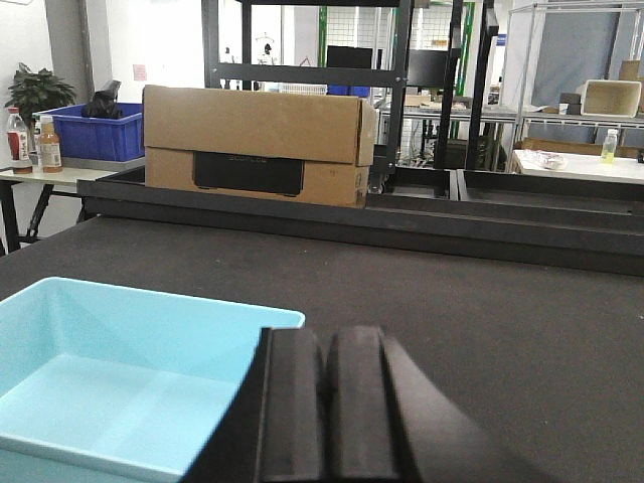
Is point (123, 324) in excess of 30 centimetres from the lens? (Y/N)
Y.
Point (572, 452) and point (266, 294): which one is nearer to the camera?
Point (572, 452).
Could you check if point (485, 429) is closer to the camera than 35 centimetres? (Y/N)
N.
What's the depth of point (257, 139) in this frame (cm)?
104.2 centimetres.
How far from the camera would you say point (252, 297) is (cm)?
79.3 centimetres.
Please estimate how far point (485, 429) lies from point (266, 294). Answer in cm.
39.6 centimetres.
Guess how far point (463, 348) is from the lens. Answer in cm.
66.7 centimetres.
